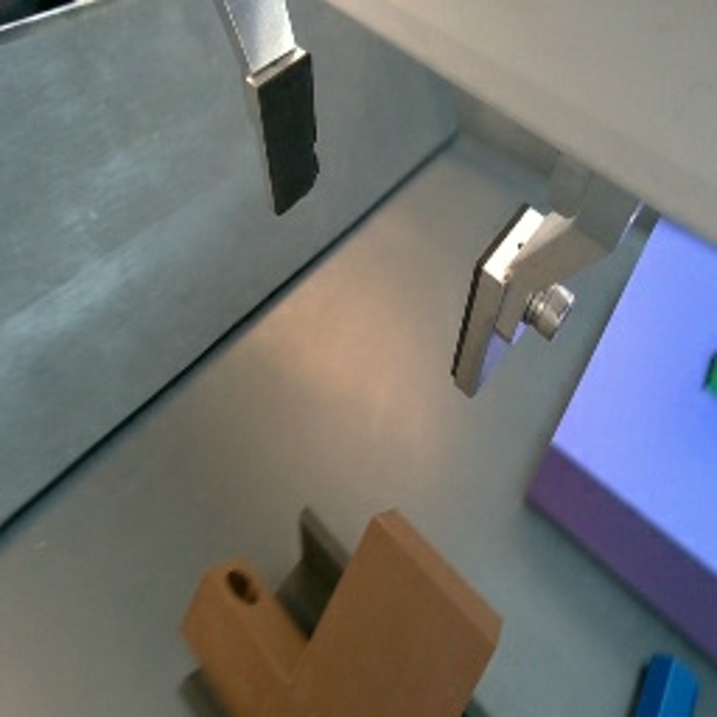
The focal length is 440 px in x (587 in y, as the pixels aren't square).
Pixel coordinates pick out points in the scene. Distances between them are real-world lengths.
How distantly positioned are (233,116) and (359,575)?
31.2cm

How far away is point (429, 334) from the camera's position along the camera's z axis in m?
0.373

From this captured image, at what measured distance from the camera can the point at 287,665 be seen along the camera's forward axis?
20.0 cm

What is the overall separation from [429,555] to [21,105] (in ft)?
1.099

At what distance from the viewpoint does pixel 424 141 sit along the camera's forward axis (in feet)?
1.650

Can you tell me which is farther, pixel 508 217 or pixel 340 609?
pixel 508 217

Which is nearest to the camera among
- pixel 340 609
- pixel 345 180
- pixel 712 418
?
pixel 340 609

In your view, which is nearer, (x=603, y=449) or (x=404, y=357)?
(x=603, y=449)

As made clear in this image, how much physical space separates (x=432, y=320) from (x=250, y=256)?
0.531ft

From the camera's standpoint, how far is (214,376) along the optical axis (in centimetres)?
34.0

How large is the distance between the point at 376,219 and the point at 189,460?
260 mm

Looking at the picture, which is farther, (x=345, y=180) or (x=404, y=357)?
(x=345, y=180)

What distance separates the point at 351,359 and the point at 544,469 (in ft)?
0.508

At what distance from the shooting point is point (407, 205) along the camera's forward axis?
1.529ft

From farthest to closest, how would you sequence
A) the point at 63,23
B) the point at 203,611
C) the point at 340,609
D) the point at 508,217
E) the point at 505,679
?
the point at 508,217 > the point at 63,23 > the point at 505,679 > the point at 203,611 > the point at 340,609

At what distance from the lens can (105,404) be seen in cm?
30.2

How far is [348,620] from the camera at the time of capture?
0.185m

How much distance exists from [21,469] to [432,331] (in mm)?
304

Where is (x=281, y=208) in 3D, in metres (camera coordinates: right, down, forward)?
(-0.025, -0.041, 0.160)

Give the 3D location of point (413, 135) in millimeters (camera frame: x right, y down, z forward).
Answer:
(71, -189, 493)

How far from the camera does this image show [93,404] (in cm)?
29.8

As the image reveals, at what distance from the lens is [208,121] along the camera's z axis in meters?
0.361

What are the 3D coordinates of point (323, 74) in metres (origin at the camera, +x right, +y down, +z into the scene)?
(-0.027, -0.211, 0.431)
